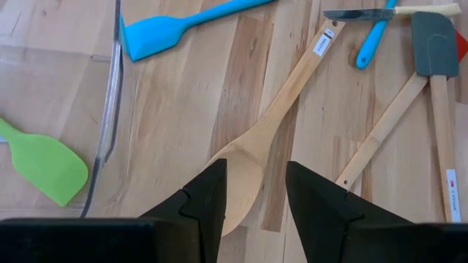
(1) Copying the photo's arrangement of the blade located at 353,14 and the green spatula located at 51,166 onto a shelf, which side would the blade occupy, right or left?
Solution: Right
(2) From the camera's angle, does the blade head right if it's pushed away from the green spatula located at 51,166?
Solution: Yes
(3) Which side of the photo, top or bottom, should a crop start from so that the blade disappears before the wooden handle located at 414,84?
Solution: Top
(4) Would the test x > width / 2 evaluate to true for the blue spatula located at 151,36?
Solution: No
